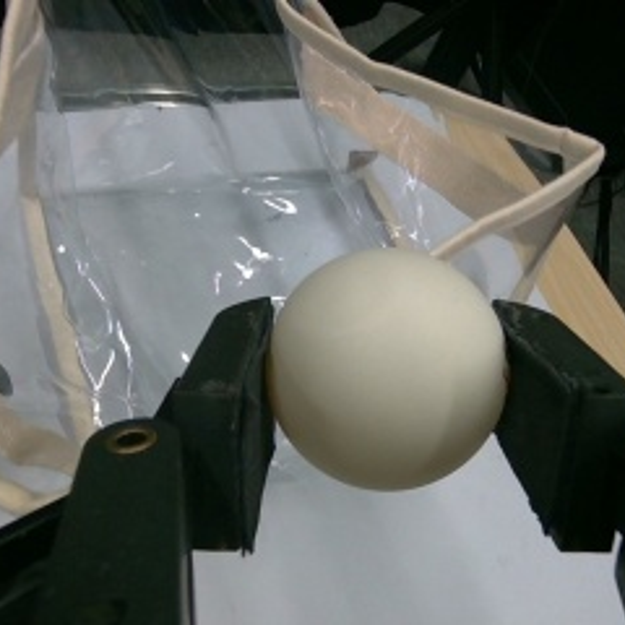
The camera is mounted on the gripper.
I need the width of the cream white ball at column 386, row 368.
37 millimetres
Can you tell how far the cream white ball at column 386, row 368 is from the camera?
81 millimetres
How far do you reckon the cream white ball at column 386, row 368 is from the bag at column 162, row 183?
345 millimetres
